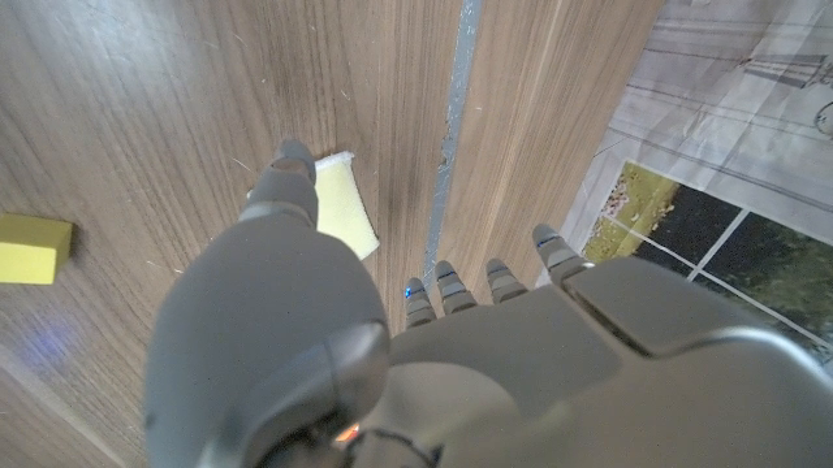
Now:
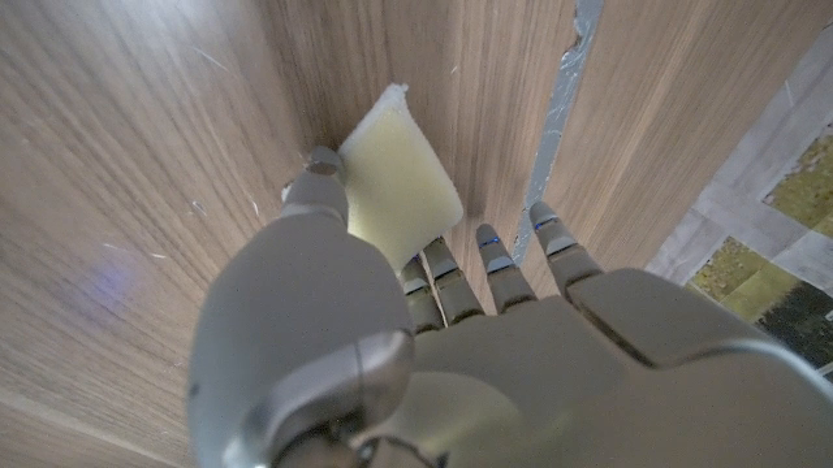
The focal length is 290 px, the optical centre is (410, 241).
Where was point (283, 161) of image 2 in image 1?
[242, 190]
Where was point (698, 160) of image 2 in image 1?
[506, 202]
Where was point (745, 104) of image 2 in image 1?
[522, 173]
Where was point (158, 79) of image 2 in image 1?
[177, 144]
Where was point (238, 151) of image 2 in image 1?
[216, 183]
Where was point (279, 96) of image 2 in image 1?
[244, 156]
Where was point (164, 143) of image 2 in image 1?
[172, 176]
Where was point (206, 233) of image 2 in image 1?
[185, 231]
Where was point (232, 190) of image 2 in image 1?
[207, 205]
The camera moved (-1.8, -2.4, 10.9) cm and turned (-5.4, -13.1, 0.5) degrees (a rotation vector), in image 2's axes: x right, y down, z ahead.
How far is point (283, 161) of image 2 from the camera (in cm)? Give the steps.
In image 1: (242, 190)
Lens distortion: small
With the camera's turn undone = (242, 190) rotated by (5.4, 13.1, -0.5) degrees = (319, 169)
Parallax in x = 319 - 283 = 36 px
Pixels from centre = 319 - 410 = -91 px
Depth = (focal length * move right - pixels from centre * move ahead) / parallax = (290 * (-1.8) - (-91) * 10.9) / 36 = (-522 - (-991.9)) / 36 = 469.9 / 36 = 13.1 cm
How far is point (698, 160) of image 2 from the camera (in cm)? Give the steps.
In image 1: (506, 202)
Lens distortion: small
With the camera's turn undone = (506, 202) rotated by (5.4, 13.1, -0.5) degrees = (589, 166)
Parallax in x = 589 - 698 = -109 px
Pixels from centre = 589 - 410 = 179 px
Depth = (focal length * move right - pixels from centre * move ahead) / parallax = (290 * (-1.8) - 179 * 10.9) / (-109) = (-522 - 1951.1) / (-109) = -2473.1 / (-109) = 22.7 cm
